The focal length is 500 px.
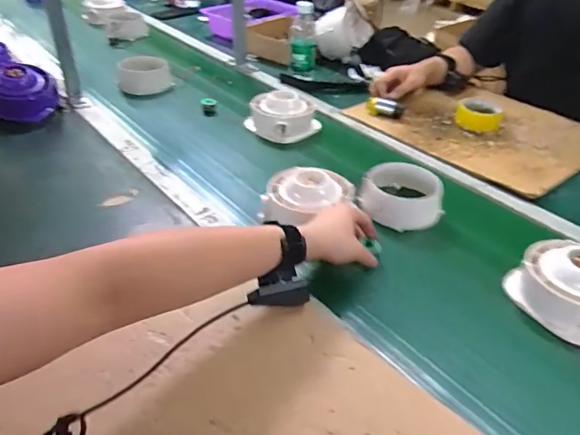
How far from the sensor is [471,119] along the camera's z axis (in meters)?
1.06

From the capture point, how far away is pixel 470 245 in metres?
0.72

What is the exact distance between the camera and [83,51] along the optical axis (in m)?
1.29

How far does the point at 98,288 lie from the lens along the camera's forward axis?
16.44 inches

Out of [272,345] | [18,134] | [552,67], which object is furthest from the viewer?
[552,67]

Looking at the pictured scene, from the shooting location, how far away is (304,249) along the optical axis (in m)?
0.58

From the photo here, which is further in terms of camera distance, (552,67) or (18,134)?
(552,67)

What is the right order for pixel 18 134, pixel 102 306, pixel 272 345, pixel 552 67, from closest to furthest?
1. pixel 102 306
2. pixel 272 345
3. pixel 18 134
4. pixel 552 67

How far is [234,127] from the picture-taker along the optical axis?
99.6 centimetres

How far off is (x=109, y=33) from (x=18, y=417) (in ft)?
3.74

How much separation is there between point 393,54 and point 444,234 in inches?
27.03

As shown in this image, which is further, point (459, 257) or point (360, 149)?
point (360, 149)

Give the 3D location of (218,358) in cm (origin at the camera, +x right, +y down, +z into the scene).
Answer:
(-7.7, 15.1, 53.0)

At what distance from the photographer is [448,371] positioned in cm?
62.0

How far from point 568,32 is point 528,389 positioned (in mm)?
840

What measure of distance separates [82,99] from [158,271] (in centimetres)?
70.4

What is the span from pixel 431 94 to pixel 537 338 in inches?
26.61

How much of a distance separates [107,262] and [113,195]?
386 millimetres

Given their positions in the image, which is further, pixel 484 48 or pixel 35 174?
pixel 484 48

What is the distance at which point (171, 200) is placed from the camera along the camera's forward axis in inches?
30.34

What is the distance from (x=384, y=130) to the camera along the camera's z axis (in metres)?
1.03

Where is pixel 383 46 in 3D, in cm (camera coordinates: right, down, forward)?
(23.6, -43.2, 125.4)

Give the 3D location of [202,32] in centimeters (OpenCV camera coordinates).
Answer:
(-25.2, -53.5, 143.2)
